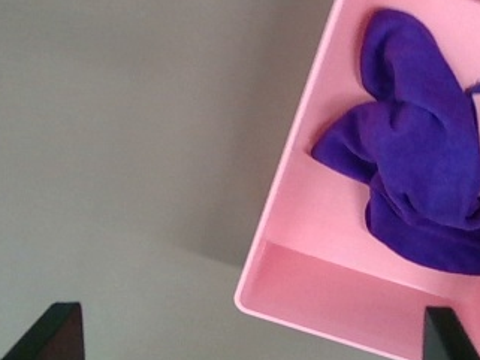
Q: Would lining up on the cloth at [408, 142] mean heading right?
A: yes
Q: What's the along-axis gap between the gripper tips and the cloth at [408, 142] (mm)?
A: about 315 mm
